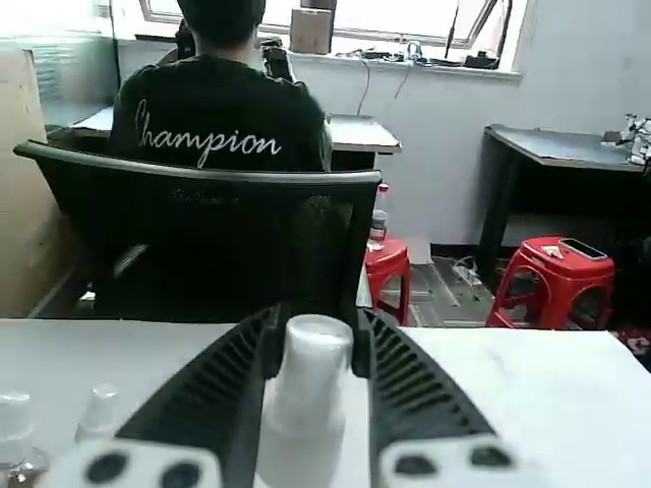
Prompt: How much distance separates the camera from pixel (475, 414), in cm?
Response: It's 8.9 cm away.

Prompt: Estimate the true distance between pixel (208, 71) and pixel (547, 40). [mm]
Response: Looks like 1712 mm.

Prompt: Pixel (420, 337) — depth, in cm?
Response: Roughly 58.9 cm from the viewpoint.

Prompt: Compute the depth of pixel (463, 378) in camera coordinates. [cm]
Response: About 52.6 cm.

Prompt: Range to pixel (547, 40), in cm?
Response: About 197.3 cm.

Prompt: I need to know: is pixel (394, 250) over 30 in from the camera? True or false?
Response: true

